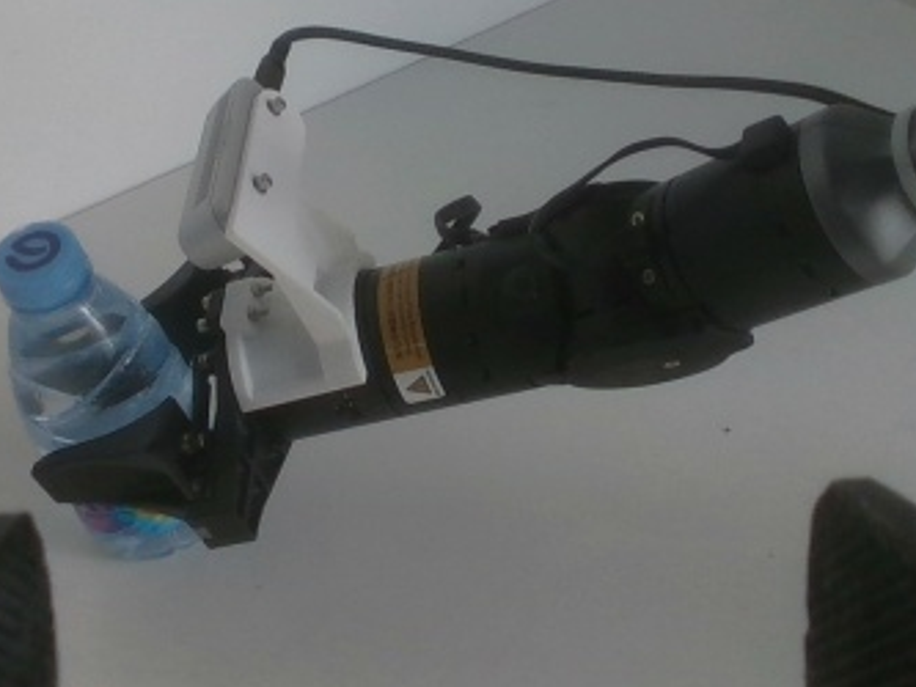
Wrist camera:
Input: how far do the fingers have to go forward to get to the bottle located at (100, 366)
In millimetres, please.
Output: 314mm
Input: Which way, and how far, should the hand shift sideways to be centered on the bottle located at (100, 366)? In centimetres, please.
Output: Left by 11.4cm
